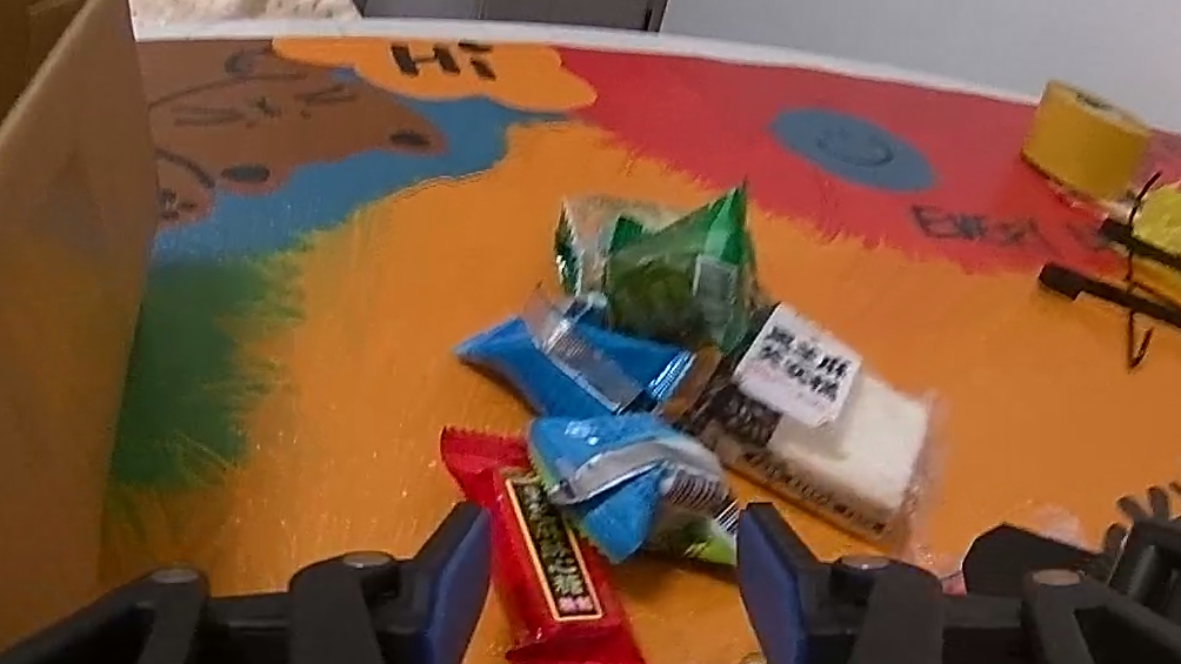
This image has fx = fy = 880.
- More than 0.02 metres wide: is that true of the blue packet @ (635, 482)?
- Yes.
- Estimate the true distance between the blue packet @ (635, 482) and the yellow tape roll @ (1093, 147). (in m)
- 0.422 metres.
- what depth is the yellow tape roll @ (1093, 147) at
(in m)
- 0.470 metres.
